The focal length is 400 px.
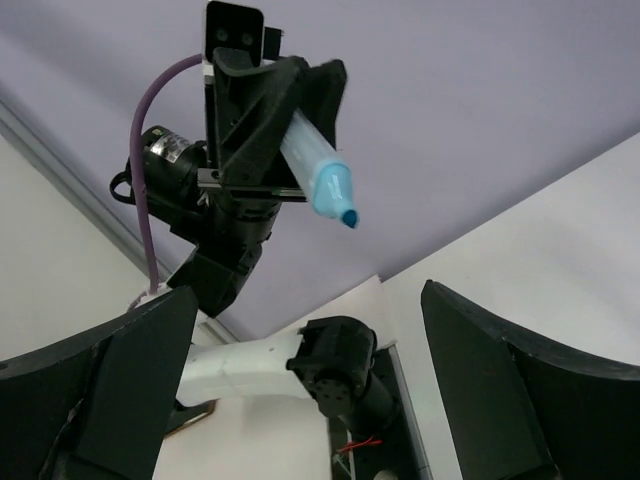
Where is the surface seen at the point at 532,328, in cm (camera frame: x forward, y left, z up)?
(43.5, -23.4, -9.5)

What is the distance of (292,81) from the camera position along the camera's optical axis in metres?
0.17

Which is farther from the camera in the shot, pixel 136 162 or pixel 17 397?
pixel 136 162

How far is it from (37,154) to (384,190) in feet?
1.76

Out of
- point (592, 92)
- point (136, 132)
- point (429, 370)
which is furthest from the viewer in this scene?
point (592, 92)

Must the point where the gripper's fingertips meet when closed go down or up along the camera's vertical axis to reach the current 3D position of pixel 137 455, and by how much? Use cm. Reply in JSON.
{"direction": "down", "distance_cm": 3.6}

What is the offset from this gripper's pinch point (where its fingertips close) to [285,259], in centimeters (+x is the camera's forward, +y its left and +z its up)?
(55.8, 6.0, -1.0)

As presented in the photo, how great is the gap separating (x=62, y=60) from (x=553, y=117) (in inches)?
28.42

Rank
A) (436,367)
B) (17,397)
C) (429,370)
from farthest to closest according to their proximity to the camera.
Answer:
1. (429,370)
2. (436,367)
3. (17,397)

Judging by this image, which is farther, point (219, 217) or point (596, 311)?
point (596, 311)

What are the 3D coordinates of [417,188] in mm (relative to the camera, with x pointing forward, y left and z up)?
(651, -157, 90)

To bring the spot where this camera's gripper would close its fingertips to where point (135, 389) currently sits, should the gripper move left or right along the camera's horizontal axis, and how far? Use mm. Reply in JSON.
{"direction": "left", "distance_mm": 43}

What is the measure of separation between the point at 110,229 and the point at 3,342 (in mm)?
353

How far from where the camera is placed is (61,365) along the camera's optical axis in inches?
2.98

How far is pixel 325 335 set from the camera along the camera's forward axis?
41.6 centimetres

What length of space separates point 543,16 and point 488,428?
0.64 metres

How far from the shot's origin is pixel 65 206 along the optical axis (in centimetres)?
63.2

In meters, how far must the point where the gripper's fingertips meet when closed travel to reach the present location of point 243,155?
0.09

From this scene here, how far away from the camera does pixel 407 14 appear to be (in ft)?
1.78

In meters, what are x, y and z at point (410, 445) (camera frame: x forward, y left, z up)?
(0.411, -0.093, -0.212)

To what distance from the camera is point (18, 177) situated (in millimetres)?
609

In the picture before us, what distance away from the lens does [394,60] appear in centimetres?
56.8

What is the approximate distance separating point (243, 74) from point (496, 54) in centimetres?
49.1

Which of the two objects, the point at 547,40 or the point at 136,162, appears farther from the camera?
the point at 547,40

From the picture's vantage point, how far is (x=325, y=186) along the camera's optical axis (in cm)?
14.3

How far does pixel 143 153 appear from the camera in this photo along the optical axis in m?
0.30

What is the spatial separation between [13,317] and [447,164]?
0.82 meters
